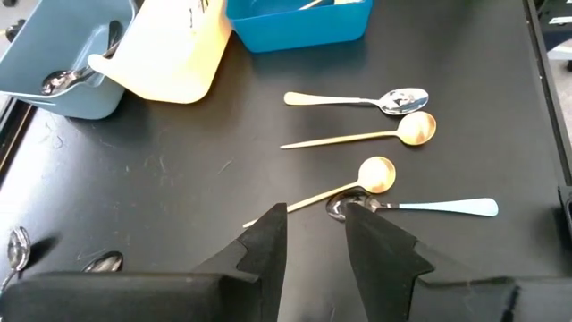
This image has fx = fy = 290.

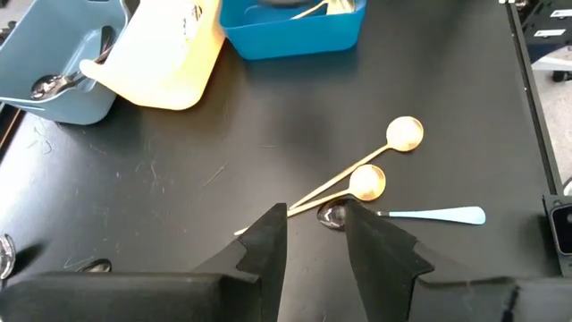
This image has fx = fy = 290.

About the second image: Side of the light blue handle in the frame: right.
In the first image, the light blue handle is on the right.
